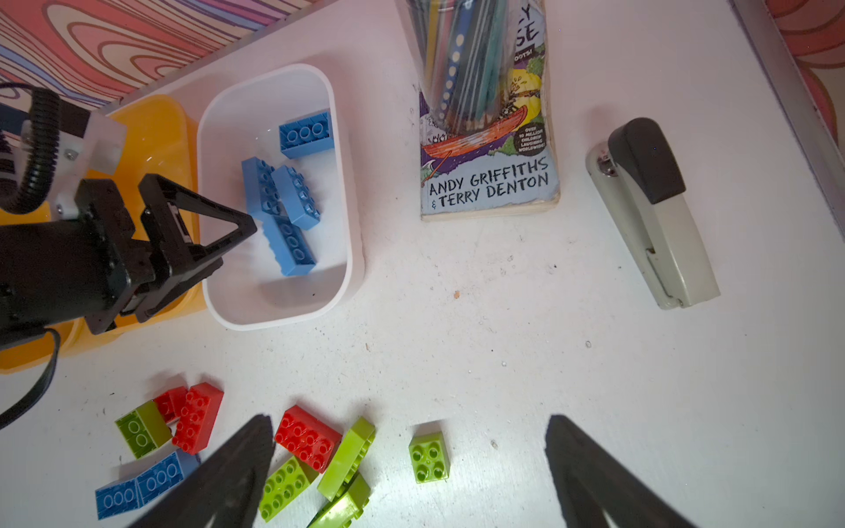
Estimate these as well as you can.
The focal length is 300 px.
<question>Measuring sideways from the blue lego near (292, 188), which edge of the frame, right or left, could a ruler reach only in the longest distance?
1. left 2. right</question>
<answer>2</answer>
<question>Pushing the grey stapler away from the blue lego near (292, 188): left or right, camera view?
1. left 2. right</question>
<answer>2</answer>
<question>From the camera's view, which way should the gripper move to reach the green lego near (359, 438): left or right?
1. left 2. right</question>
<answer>1</answer>
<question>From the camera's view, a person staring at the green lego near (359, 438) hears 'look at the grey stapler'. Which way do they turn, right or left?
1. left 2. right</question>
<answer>2</answer>
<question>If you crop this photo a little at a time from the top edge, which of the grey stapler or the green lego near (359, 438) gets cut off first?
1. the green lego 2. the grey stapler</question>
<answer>2</answer>
